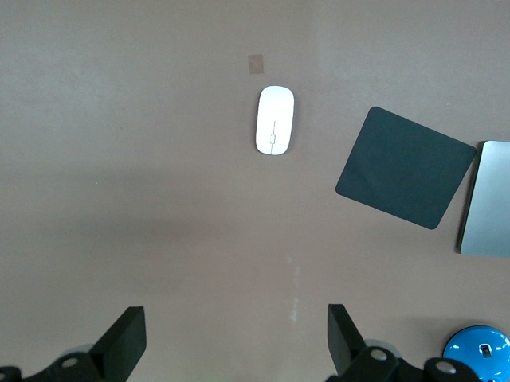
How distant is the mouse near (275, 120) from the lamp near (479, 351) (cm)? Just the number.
59
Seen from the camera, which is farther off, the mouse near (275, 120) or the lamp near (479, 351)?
lamp
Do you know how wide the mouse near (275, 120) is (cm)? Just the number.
6
